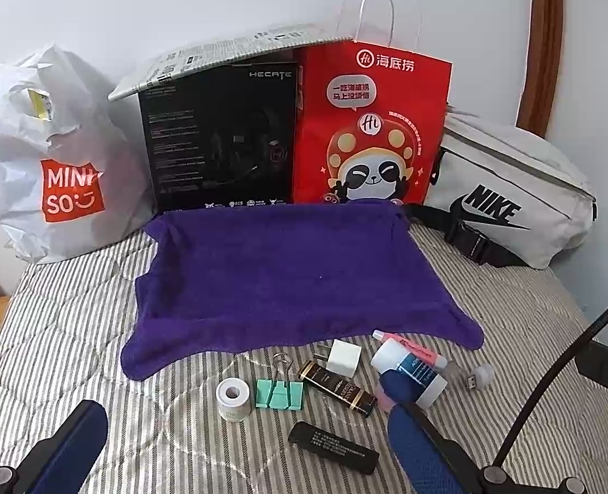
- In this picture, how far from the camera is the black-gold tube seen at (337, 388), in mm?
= 289
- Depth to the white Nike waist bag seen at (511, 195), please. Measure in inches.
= 18.7
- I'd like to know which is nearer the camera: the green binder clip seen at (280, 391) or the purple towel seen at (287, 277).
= green binder clip
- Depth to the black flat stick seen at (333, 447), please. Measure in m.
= 0.241
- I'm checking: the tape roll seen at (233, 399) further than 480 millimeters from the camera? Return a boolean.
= false
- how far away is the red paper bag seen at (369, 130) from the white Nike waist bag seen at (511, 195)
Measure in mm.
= 255
